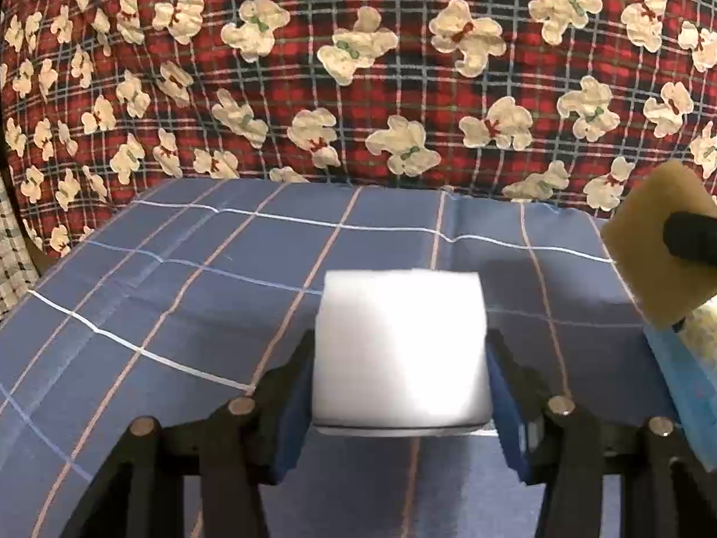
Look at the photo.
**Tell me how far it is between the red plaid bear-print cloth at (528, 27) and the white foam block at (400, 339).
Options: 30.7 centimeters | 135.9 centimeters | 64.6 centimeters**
30.7 centimeters

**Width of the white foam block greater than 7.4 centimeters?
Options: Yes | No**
No

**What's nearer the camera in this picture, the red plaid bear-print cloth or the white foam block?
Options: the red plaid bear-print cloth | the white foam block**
the white foam block

